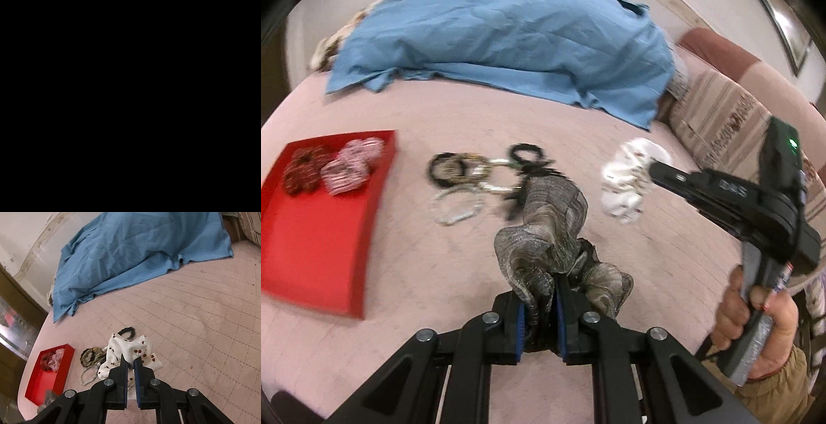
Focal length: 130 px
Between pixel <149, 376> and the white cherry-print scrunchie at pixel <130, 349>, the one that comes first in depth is pixel <149, 376>.
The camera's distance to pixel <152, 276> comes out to 44 cm.
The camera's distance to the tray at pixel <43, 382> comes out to 35 cm.
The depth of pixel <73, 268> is 61 cm.
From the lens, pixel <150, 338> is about 27 cm away.
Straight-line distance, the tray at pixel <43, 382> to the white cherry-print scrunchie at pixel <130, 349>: 47 cm.
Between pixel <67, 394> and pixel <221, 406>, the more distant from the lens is pixel <221, 406>.
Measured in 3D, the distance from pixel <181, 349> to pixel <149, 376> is 16 cm.
